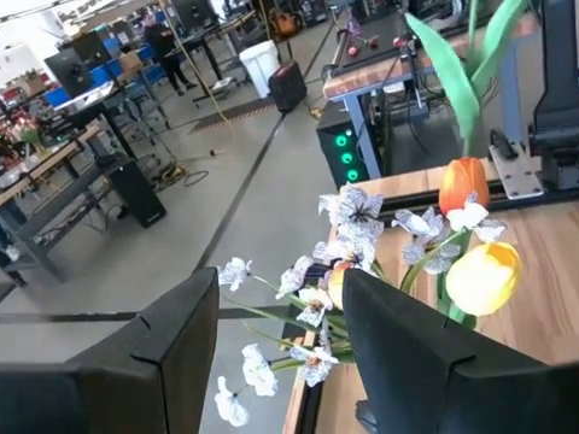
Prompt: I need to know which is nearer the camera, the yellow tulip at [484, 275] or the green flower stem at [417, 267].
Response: The yellow tulip.

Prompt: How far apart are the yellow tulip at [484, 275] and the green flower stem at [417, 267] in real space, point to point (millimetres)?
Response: Roughly 53mm.

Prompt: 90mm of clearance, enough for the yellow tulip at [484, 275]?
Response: Yep.

